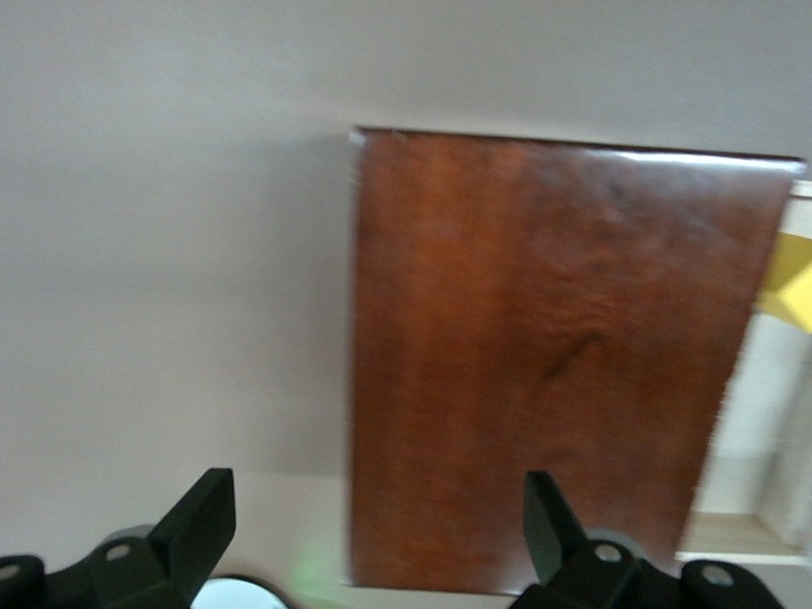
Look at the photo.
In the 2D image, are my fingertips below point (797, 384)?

Yes.

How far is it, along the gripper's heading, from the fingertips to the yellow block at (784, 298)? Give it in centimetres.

Approx. 19.1 cm.

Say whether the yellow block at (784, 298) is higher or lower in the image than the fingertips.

Higher.

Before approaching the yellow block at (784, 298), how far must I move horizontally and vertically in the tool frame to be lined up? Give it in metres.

0.279 m to the right, 0.054 m up.

